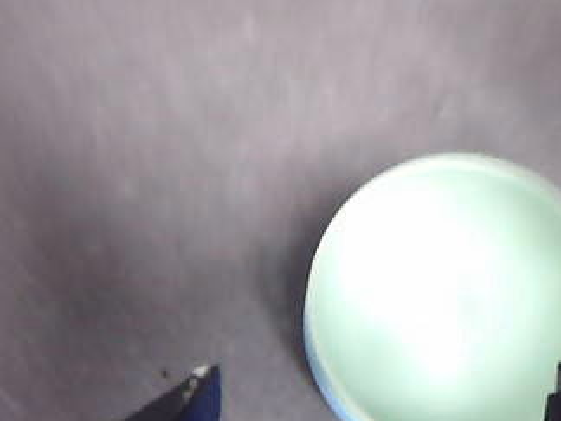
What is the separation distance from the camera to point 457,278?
432mm

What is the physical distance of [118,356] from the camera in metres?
0.420

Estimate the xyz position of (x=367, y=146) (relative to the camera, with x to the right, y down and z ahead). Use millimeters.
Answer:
(55, -41, 494)

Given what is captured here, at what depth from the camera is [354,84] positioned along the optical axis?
51.7cm

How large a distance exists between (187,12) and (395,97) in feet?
0.487

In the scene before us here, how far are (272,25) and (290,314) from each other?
0.683 feet

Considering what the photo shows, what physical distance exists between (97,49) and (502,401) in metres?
0.327

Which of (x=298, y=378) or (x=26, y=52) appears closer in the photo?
(x=298, y=378)

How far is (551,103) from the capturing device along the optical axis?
1.697ft

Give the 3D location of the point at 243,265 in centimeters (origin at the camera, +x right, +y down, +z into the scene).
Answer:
(-2.1, 3.1, 44.9)

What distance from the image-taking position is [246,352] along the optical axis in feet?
1.394

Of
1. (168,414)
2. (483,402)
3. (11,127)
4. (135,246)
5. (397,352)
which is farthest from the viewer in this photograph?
(11,127)

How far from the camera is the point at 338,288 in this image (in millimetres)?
409

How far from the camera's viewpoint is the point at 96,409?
40.7 cm

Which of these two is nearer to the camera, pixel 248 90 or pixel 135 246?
pixel 135 246

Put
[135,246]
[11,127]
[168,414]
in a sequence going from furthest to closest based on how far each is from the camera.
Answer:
[11,127] > [135,246] > [168,414]

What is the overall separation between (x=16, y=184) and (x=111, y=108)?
0.235 feet

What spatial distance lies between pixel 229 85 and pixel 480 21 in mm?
185

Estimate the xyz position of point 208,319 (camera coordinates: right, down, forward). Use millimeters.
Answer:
(-38, 59, 433)

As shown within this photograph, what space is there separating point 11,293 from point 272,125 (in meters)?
0.177

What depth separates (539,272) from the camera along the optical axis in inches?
16.07

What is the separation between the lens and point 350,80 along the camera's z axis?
1.700 ft

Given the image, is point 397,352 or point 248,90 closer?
point 397,352
